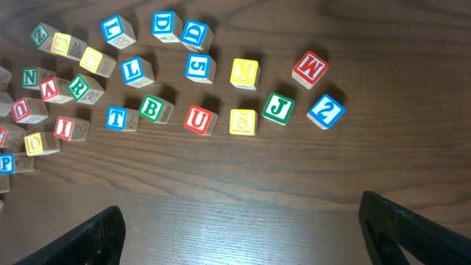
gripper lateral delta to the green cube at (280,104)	5 cm right
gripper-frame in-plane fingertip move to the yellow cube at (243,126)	1 cm right, 4 cm down
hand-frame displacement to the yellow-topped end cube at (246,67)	1 cm right, 2 cm up, 22 cm forward
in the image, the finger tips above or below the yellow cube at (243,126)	below
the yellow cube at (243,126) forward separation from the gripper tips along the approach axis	19 cm
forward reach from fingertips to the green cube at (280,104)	20 cm
